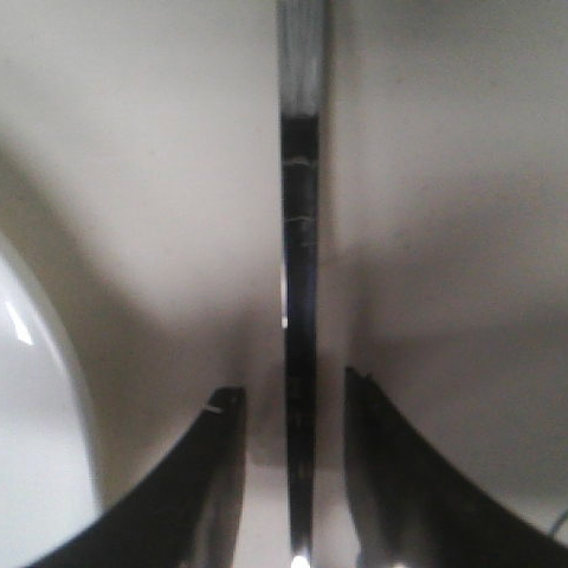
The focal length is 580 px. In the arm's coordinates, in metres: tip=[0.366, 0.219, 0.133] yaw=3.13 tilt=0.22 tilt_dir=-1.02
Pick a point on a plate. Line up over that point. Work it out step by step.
Plate: pixel (2, 479)
Going straight down, the gripper lands at: (307, 407)
Gap right in the picture ≈ -0.070 m
Gap up in the picture ≈ -0.017 m
Picture right, in the arm's axes = (cos(yaw), sin(yaw)) = (cos(3.13), sin(3.13)) = (-1.000, 0.012)
Picture up, in the arm's axes = (-sin(yaw), cos(yaw)) = (-0.012, -1.000)
Move = gap right × picture right + gap up × picture up = -0.070 × (-1.000, 0.012) + (-0.017) × (-0.012, -1.000) = (0.070, 0.016) m
New position = tip + move = (0.366, 0.219) + (0.070, 0.016) = (0.436, 0.235) m
Distance to move = √(0.070² + 0.016²) = 0.072 m
Lined up to begin with (within 0.02 m)? 0.072 ≥ 0.02, so no
